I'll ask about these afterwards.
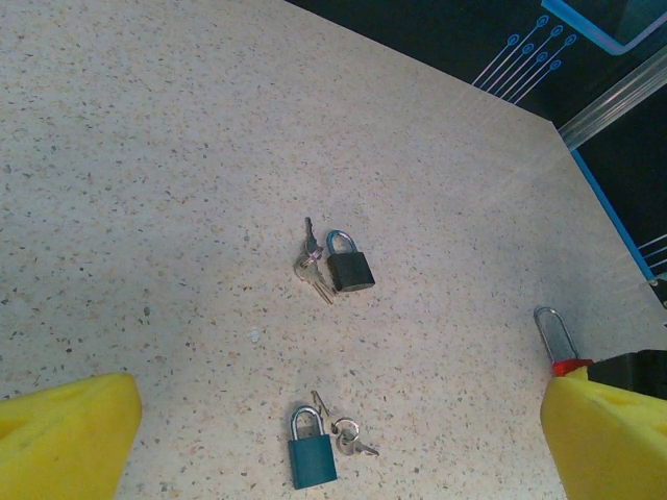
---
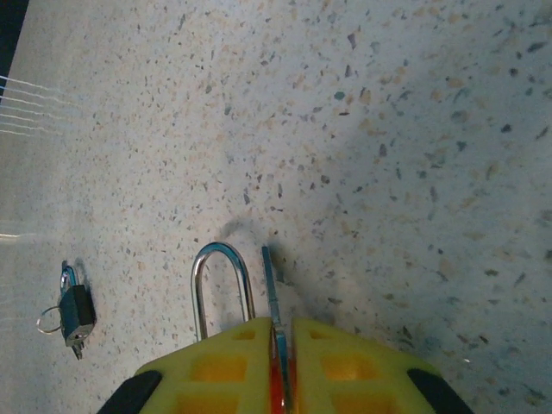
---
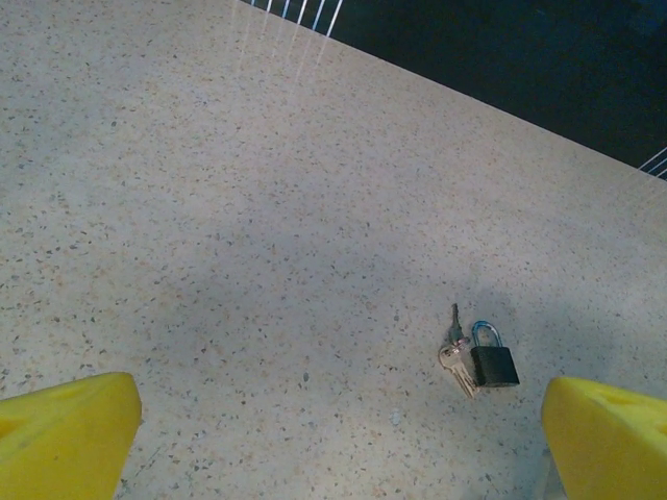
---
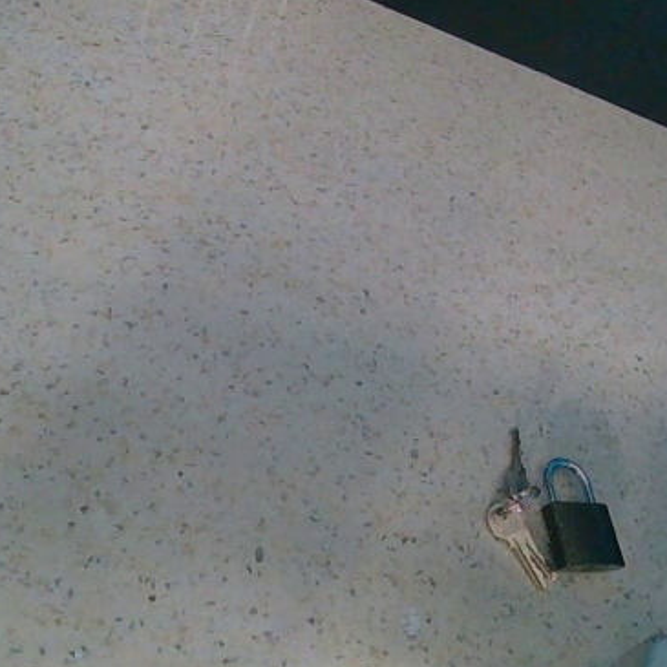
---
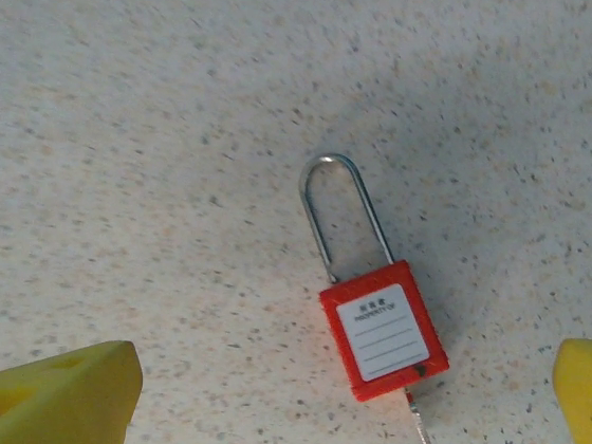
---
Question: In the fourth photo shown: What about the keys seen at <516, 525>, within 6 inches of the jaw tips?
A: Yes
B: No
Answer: B

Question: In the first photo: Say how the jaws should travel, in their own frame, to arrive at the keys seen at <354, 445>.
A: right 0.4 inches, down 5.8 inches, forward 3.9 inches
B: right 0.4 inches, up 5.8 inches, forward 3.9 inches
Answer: A

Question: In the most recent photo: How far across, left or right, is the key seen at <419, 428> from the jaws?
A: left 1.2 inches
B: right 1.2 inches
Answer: B

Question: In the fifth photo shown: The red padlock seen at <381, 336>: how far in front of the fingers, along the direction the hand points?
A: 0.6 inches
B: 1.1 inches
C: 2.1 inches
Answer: C

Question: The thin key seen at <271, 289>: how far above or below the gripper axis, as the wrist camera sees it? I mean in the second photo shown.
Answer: Up 0.2 inches.

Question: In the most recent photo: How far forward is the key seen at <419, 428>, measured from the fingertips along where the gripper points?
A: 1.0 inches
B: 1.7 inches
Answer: B

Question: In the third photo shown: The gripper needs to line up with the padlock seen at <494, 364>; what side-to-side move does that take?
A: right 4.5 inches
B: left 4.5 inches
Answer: A

